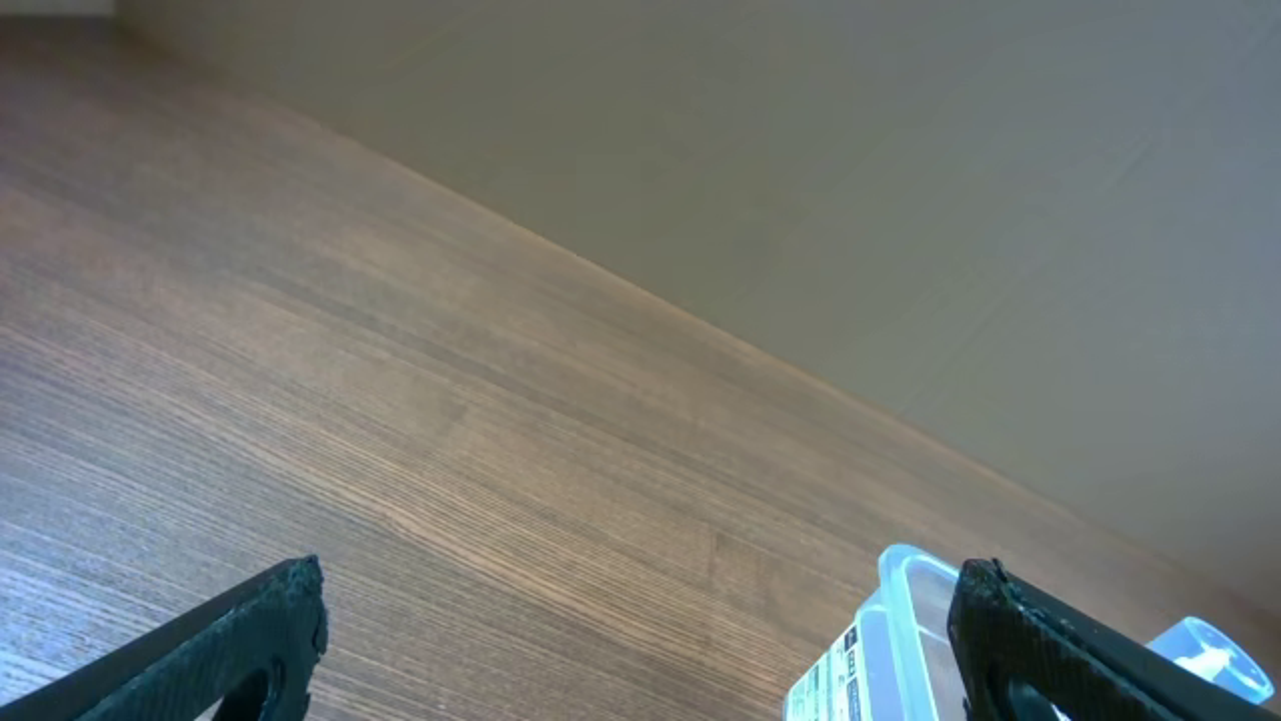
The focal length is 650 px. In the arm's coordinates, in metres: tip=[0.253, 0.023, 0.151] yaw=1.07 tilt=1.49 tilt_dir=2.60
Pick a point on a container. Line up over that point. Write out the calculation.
Container: pixel (883, 677)
Going straight down, the gripper lands: below the picture
Offset right in the picture ≈ 0.141 m
Offset up in the picture ≈ 0.075 m
Picture right, in the arm's axes = (cos(yaw), sin(yaw)) = (cos(1.07), sin(1.07)) = (0.480, 0.877)
Picture up, in the arm's axes = (-sin(yaw), cos(yaw)) = (-0.877, 0.480)
Move = offset right × picture right + offset up × picture up = 0.141 × (0.480, 0.877) + 0.075 × (-0.877, 0.480) = (0.002, 0.160) m
Goal = tip + move = (0.253, 0.023) + (0.002, 0.160) = (0.255, 0.183) m
Length of the move = √(0.002² + 0.160²) = 0.160 m
Lined up before moving (within 0.02 m)? 0.160 ≥ 0.02, so no
